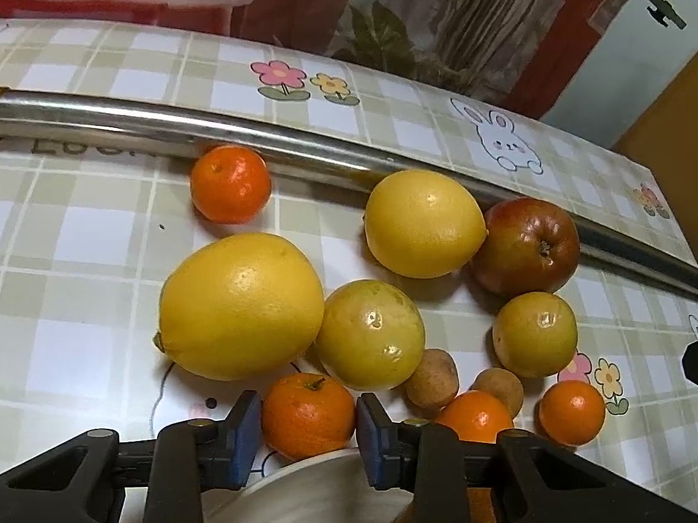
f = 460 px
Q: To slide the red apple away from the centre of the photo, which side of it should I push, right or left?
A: Left.
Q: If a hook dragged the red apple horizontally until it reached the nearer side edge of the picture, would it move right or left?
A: Right.
